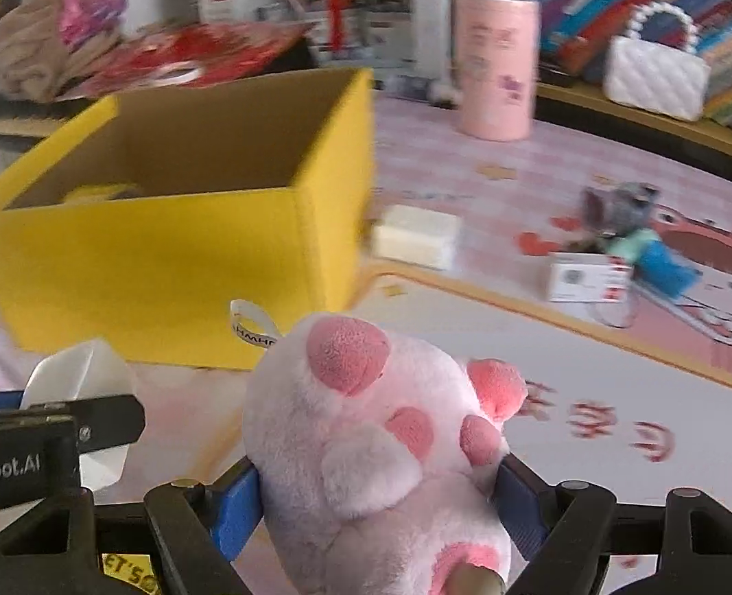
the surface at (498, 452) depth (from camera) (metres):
0.119
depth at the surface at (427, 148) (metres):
0.529
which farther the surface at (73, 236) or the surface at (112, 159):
surface at (112, 159)
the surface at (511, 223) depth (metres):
0.408
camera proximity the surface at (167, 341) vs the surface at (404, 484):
surface at (404, 484)
